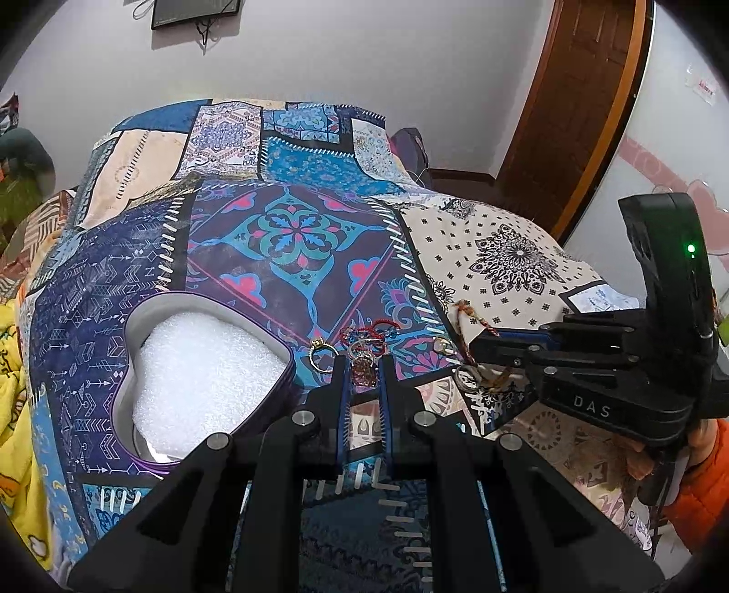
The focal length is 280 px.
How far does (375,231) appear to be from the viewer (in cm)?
24.9

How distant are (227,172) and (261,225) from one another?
0.30 metres

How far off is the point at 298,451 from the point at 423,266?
0.21 metres

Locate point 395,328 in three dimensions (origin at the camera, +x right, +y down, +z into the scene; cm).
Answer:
(2.2, 2.5, 20.6)

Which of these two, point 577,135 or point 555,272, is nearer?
point 555,272

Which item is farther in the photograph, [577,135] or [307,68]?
[577,135]

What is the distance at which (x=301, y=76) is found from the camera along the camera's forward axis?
1.03 meters

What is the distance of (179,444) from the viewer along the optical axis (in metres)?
0.09

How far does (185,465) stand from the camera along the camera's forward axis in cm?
5.1

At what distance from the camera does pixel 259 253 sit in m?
0.20

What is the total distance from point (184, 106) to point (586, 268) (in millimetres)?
864

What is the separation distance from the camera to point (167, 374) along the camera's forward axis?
0.11 meters

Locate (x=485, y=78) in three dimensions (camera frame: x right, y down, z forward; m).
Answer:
(0.778, -1.404, 1.302)

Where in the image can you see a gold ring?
[320, 354]

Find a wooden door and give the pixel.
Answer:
(582, 91)

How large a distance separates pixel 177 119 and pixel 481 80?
69.49 inches

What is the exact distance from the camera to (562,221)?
0.96 m

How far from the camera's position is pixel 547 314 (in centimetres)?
19.7

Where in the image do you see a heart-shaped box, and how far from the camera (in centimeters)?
(200, 369), 12.1 centimeters

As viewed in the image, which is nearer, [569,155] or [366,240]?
[366,240]
